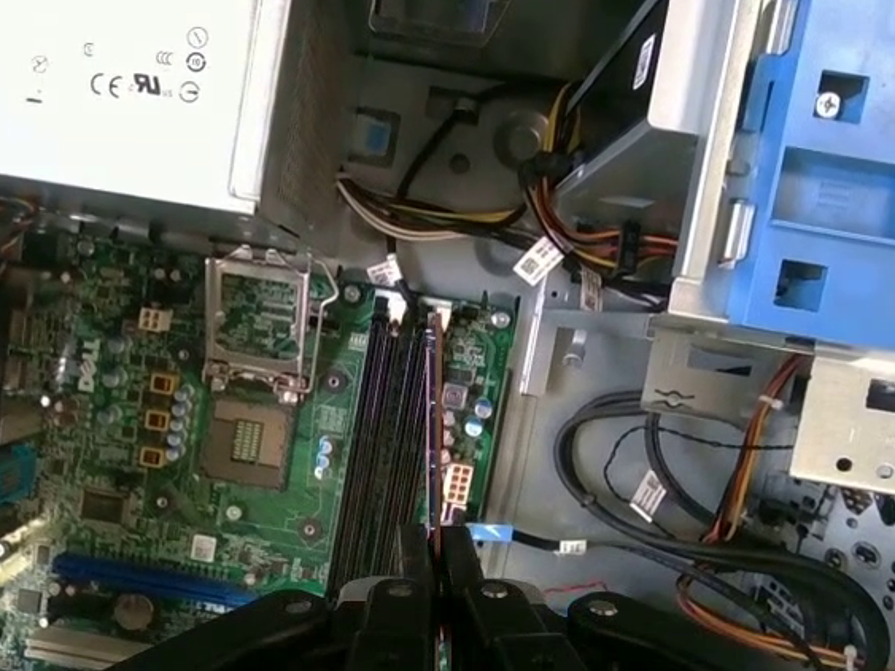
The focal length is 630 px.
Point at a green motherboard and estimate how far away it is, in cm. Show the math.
Position in the image: (186, 477)
Endpoints: (36, 467), (344, 507)
Span in the image = sqrt((344 - 36)^2 + (507 - 467)^2) = 311 px
Physical span: about 15.6 cm
Depth = focal length * physical span / span in the image = 630 * 15.6 / 311 = 31.6 cm
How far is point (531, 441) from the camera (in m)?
0.32
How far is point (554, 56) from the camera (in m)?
0.25
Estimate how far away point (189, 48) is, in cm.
15.6
